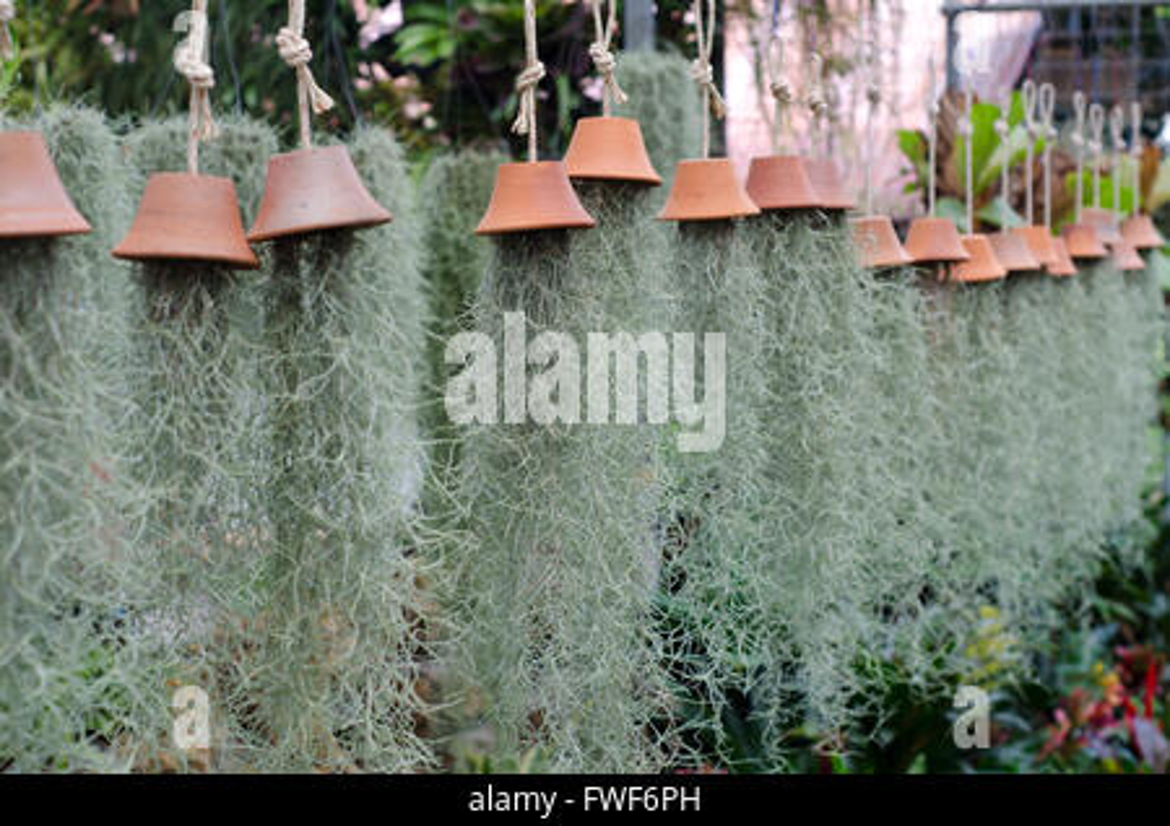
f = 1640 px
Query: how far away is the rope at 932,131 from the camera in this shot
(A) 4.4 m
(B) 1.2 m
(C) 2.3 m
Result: C
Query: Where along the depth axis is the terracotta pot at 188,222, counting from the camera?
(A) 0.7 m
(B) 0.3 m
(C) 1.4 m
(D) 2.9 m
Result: C
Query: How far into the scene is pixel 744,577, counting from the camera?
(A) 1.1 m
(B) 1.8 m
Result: B
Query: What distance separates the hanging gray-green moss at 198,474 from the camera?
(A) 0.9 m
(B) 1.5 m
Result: B
